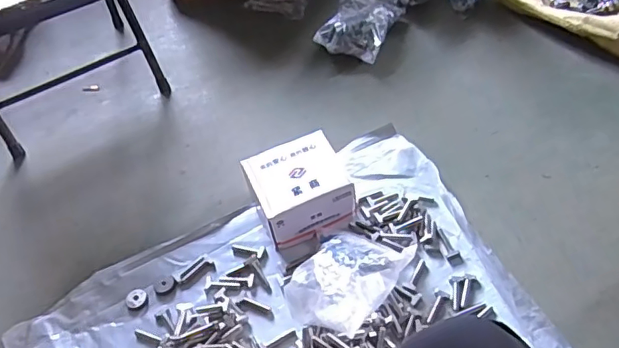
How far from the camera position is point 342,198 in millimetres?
820

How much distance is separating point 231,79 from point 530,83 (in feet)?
2.019

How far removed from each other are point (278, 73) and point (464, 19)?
450mm

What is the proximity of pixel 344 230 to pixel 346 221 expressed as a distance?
0.019 m

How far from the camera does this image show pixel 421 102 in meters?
1.034

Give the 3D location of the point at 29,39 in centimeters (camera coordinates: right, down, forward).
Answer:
(-66.9, -32.3, 129.6)

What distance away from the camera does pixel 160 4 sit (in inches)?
54.09

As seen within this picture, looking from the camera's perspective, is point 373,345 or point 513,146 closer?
point 373,345

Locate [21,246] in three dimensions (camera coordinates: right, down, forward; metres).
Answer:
(-0.482, 0.122, 0.915)

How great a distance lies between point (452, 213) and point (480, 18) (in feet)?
1.872

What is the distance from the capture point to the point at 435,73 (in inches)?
42.78

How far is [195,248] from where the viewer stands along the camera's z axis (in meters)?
0.870

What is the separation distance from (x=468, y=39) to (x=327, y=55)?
31.4 centimetres

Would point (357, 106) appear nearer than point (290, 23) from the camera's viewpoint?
Yes

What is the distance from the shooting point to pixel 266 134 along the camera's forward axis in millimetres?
1028

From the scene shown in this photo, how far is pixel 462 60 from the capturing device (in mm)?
1092

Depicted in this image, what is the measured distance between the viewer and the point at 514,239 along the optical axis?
0.810 meters

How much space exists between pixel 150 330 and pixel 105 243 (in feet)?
0.640

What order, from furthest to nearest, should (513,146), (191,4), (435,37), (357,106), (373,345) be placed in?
1. (191,4)
2. (435,37)
3. (357,106)
4. (513,146)
5. (373,345)

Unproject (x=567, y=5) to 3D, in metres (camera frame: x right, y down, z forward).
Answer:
(0.589, -0.383, 1.161)

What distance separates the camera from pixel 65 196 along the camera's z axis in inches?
38.57

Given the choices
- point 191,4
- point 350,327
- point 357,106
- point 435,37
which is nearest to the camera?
point 350,327
